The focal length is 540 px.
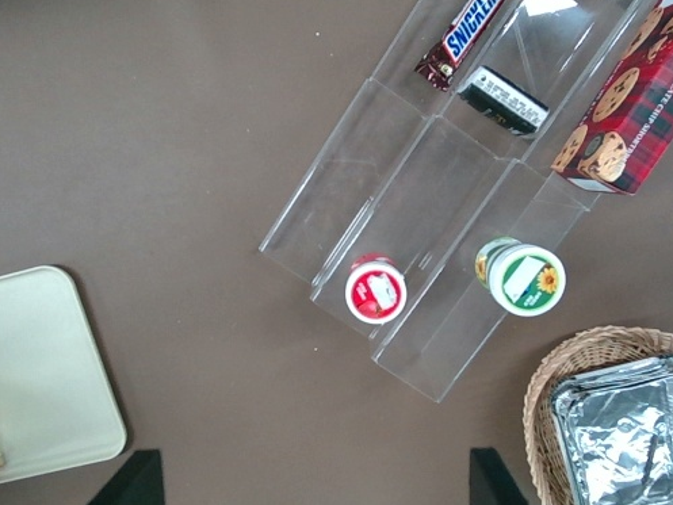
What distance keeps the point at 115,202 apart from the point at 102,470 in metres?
0.335

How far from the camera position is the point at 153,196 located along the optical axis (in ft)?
2.022

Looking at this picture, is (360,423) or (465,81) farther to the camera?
(360,423)

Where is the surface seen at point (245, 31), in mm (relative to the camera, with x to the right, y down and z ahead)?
(-96, -234, 583)

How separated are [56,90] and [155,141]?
0.116 meters

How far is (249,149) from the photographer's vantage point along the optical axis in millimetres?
603

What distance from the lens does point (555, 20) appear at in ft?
1.826

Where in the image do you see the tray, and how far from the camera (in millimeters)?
[34, 340], 647 millimeters

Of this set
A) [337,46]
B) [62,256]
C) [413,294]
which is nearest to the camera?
[413,294]

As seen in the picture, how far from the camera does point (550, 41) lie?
0.563 meters

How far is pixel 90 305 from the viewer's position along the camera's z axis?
640mm

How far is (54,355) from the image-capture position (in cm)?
64.8

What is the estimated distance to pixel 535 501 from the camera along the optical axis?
26.82 inches

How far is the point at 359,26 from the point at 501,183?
0.234m

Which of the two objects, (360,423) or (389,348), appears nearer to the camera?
(389,348)

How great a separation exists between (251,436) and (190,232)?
257mm

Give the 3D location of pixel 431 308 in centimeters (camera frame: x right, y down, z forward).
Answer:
(10.6, 6.2, 59.8)

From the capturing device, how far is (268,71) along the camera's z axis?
588 millimetres
